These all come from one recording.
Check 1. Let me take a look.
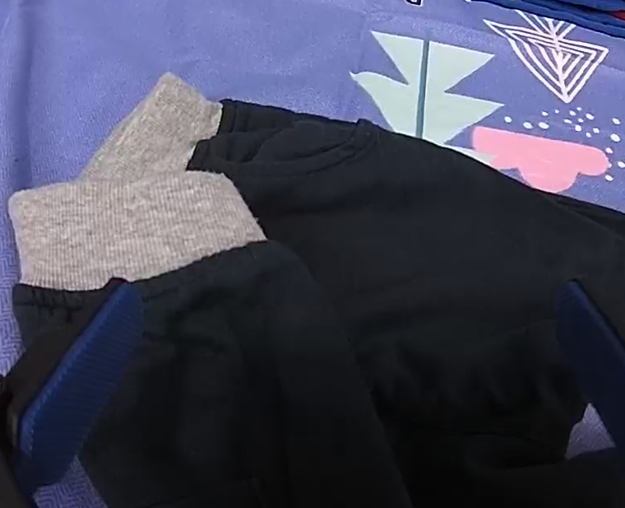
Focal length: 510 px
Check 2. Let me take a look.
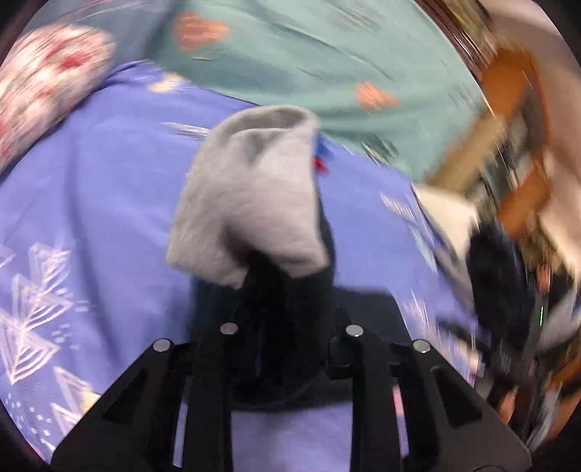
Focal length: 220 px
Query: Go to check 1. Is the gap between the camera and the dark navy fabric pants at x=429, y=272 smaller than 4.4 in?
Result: No.
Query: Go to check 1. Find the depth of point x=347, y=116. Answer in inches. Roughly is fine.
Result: Looks like 11 in.
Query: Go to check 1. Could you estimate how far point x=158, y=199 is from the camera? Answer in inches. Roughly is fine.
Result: About 6 in.
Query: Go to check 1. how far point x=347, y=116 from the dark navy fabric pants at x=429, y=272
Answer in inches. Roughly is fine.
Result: It comes to 5 in.
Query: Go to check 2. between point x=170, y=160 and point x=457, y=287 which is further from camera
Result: It's point x=457, y=287.
